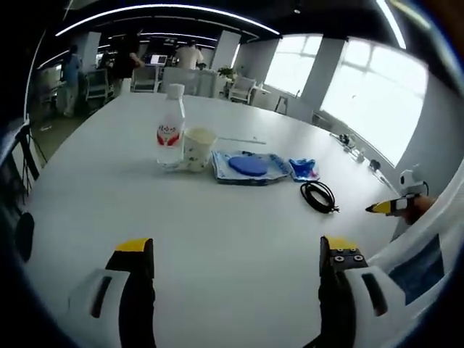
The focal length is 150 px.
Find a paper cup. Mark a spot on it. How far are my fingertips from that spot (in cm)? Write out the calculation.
Where the fingertips would meet: pixel (233, 231), depth ≈ 12.4 cm
Paper cup: pixel (193, 151), depth ≈ 29.3 cm
Ahead = object depth - fingertip depth = 29.3 - 12.4 = 16.9 cm
Right of the fingertips ≈ -8.2 cm
Down from the fingertips ≈ -9.1 cm
Straight-line distance = √(ahead² + right² + down²) = √(16.9² + (-8.2)² + (-9.1)²) = 20.9 cm
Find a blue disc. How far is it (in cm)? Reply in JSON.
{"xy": [250, 166], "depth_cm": 39.0}
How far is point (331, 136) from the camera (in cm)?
129.4
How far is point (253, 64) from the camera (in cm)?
436.9
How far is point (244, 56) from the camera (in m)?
4.82
